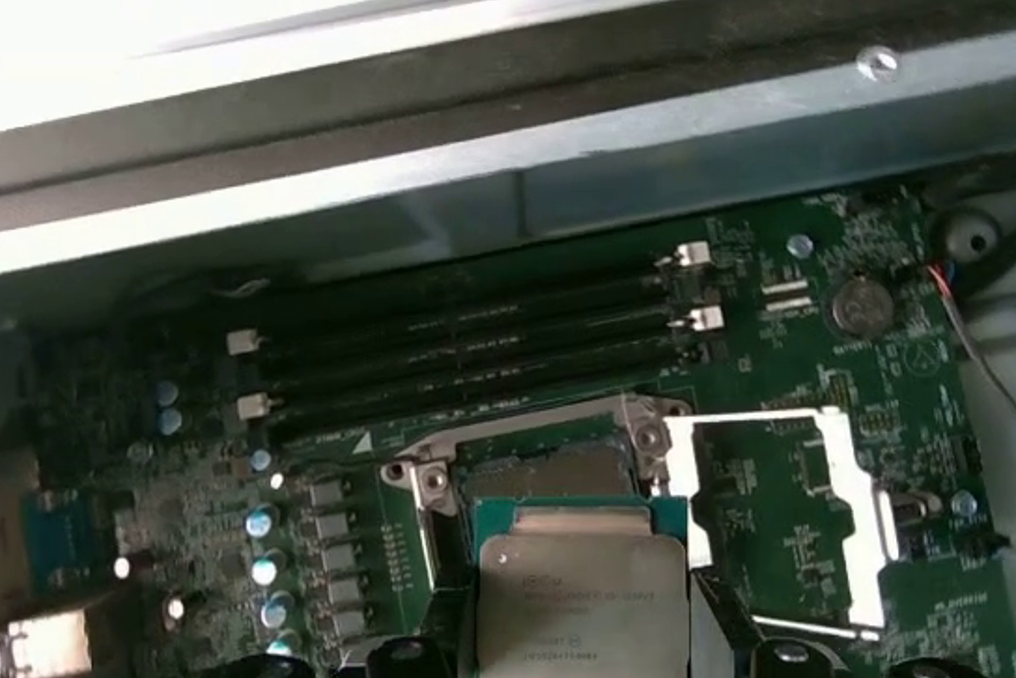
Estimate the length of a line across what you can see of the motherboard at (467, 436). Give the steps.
Physical span ≈ 30.5 cm
Endpoints: (34, 435), (974, 439)
Span in pixels = √((974 - 34)² + (439 - 435)²) = 940 px
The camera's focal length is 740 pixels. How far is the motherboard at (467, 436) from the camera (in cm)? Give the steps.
Distance = focal length × physical span / span in pixels = 740 × 30.5 / 940 = 24.0 cm
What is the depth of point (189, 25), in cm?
27.1
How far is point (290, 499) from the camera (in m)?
0.240
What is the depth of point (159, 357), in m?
0.243
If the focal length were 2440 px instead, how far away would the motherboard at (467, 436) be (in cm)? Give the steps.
Distance = focal length × physical span / span in pixels = 2440 × 30.5 / 940 = 79.2 cm
